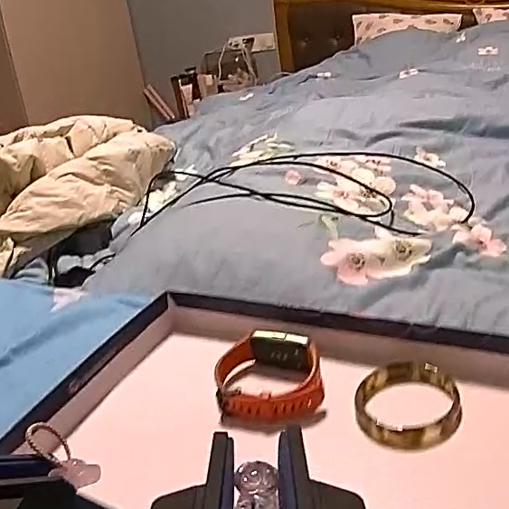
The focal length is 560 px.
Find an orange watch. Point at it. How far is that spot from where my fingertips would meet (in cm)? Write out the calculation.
Where the fingertips would meet: pixel (256, 465), depth ≈ 12.9 cm
Orange watch: pixel (276, 349), depth ≈ 36.1 cm
Ahead = object depth - fingertip depth = 36.1 - 12.9 = 23.2 cm
Right of the fingertips ≈ 1.5 cm
Down from the fingertips ≈ -1.3 cm
Total distance = sqrt(ahead^2 + right^2 + down^2) = sqrt(23.2^2 + 1.5^2 + (-1.3)^2) = 23.3 cm
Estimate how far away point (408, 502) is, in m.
0.260
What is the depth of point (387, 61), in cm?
175.4
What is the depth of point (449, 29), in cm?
180.5
